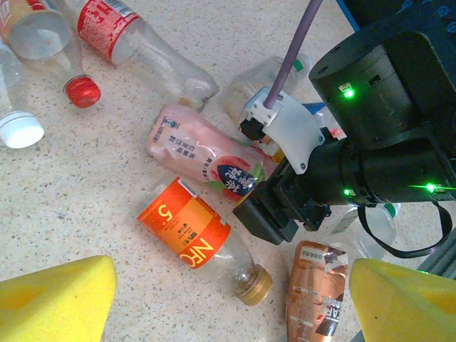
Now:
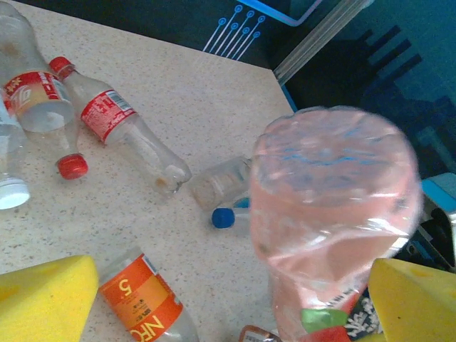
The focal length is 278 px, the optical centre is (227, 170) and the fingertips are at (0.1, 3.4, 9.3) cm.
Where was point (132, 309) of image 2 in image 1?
[177, 234]
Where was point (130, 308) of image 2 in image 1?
[175, 233]
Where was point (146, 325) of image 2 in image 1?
[194, 248]
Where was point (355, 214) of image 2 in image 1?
out of view
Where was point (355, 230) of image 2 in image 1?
out of view
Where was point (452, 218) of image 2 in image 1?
out of view
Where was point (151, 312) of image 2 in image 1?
[197, 235]
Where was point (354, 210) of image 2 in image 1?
out of view
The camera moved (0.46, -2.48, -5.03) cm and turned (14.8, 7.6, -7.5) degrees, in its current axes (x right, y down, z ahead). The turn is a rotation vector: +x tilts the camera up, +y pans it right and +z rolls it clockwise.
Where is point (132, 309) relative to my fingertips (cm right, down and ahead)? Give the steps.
Match in image 1: (177, 234)
Lens distortion: small
Without the rotation = (177, 234) rotated by (-14.8, -7.6, 7.5) degrees = (116, 309)
Disparity in x = 116 - 132 = -16 px
Pixels from centre = 116 - 227 = -111 px
Depth = (focal length * move right - pixels from centre * move ahead) / disparity = (278 * 0.46 - (-111) * (-5.03)) / (-16) = (127.88 - 558.33) / (-16) = -430.45 / (-16) = 26.9 cm
Right of the camera ≈ -9.3 cm
Down from the camera ≈ 13.6 cm
Offset = (right, down, depth) - fingertips = (-9.3, 13.6, 26.9) - (0.1, 3.4, 9.3) = (-9.4, 10.2, 17.6) cm
Would closing now pinch that exact spot? no
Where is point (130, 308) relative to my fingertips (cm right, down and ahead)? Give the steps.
Match in image 1: (175, 233)
Lens distortion: small
Without the rotation = (175, 233) rotated by (-14.8, -7.6, 7.5) degrees = (114, 308)
Disparity in x = 114 - 130 = -16 px
Pixels from centre = 114 - 227 = -113 px
Depth = (focal length * move right - pixels from centre * move ahead) / disparity = (278 * 0.46 - (-113) * (-5.03)) / (-16) = (127.88 - 568.39) / (-16) = -440.51 / (-16) = 27.5 cm
Right of the camera ≈ -9.7 cm
Down from the camera ≈ 13.8 cm
Offset = (right, down, depth) - fingertips = (-9.7, 13.8, 27.5) - (0.1, 3.4, 9.3) = (-9.8, 10.4, 18.2) cm
Would closing now pinch that exact spot? no
